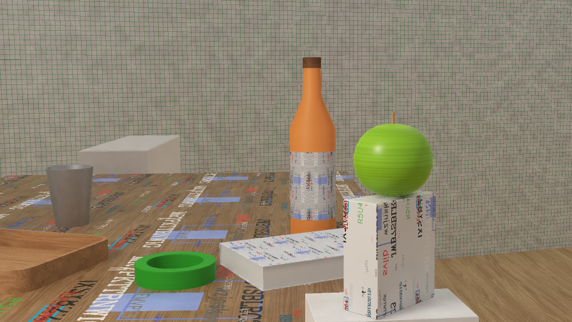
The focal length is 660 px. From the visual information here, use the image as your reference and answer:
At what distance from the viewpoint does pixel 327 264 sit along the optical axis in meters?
0.870

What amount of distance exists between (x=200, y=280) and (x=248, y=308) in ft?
0.360

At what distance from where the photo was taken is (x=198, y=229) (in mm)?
1206

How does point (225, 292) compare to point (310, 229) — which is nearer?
point (225, 292)

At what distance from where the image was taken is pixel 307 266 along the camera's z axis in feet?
2.810

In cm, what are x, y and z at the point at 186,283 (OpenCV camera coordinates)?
(-12.6, 15.5, 84.1)

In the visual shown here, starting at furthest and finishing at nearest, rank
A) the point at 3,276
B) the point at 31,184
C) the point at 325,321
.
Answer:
the point at 31,184, the point at 3,276, the point at 325,321

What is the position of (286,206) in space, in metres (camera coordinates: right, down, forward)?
(0.001, 0.098, 1.424)

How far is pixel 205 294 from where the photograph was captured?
0.821 meters

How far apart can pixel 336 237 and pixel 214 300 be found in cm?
25.0

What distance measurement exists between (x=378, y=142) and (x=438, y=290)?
0.174m

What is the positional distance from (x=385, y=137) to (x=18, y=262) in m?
0.650

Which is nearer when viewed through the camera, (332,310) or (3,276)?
(332,310)

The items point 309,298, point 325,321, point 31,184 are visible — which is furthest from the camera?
point 31,184

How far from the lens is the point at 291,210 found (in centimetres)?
109.3

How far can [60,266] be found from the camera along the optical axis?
2.929 feet

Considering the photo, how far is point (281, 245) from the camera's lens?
0.936m

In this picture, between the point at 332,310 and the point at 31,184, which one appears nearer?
the point at 332,310

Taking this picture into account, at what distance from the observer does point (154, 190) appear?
1684mm

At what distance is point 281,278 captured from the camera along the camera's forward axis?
33.12 inches

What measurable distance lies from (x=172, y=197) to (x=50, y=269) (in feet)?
2.266

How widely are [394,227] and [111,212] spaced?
0.935 metres

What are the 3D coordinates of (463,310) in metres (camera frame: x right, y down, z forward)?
(0.155, 0.131, 0.581)
